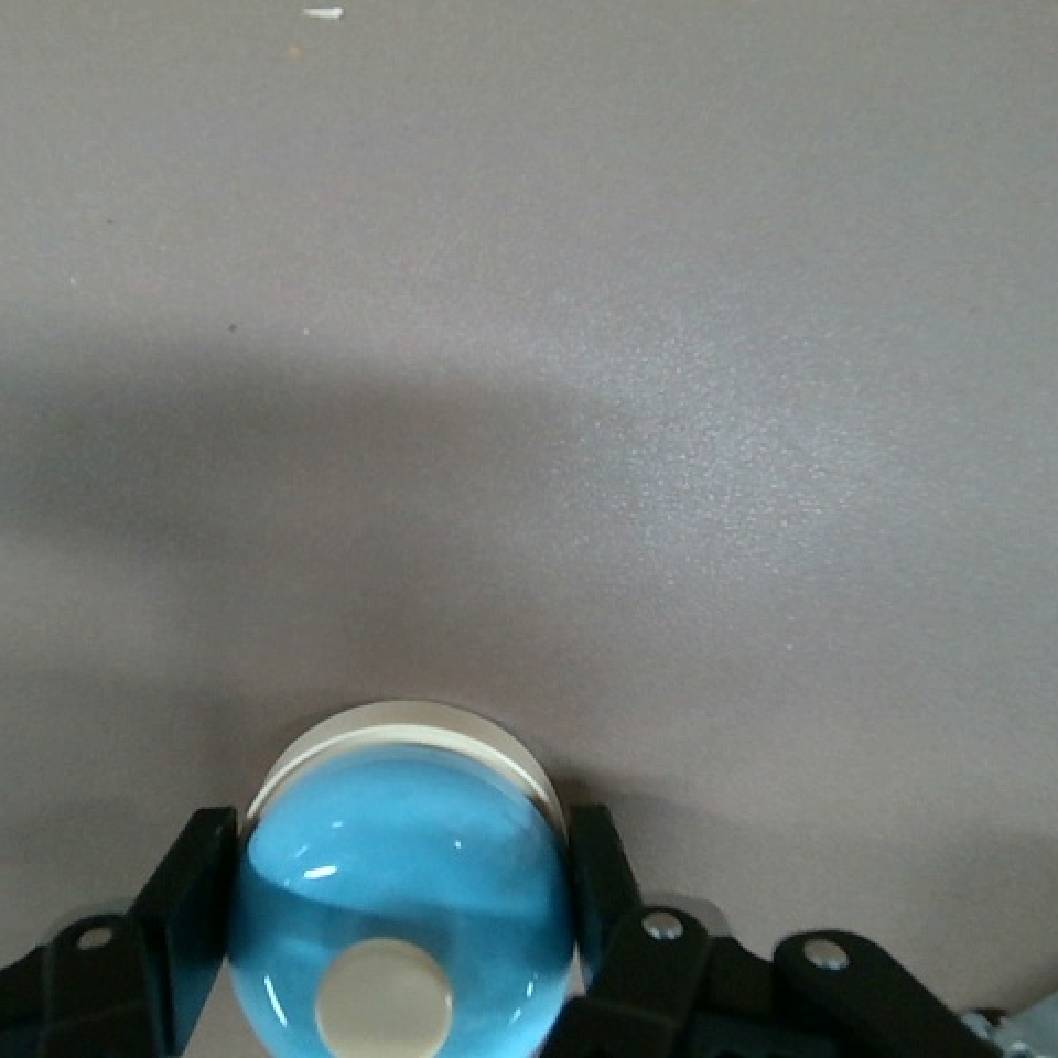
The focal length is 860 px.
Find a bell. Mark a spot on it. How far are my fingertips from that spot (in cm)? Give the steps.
Where the fingertips would meet: pixel (401, 842), depth ≈ 16.4 cm
Bell: pixel (404, 918), depth ≈ 12.5 cm
Ahead = object depth − fingertip depth = 12.5 − 16.4 = -3.9 cm
Right of the fingertips ≈ 0.3 cm
Down from the fingertips ≈ -0.3 cm
Straight-line distance = √(ahead² + right² + down²) = √((-3.9)² + 0.3² + (-0.3)²) = 3.9 cm
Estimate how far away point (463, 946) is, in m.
0.12
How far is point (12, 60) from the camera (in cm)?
14.5
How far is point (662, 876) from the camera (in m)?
0.16
